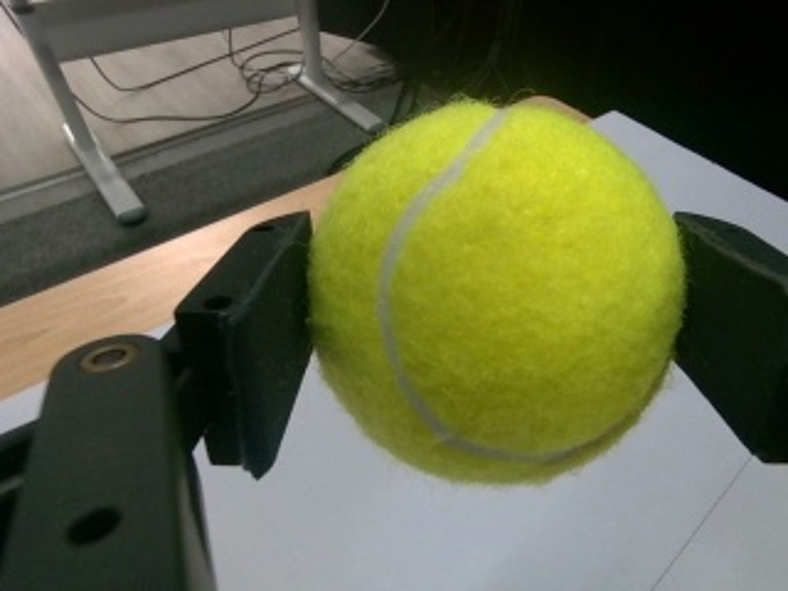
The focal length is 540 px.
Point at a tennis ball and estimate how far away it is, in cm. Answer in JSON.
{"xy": [496, 264], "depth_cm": 8.4}
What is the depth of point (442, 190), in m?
0.09
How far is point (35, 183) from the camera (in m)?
1.47
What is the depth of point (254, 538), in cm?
25.3
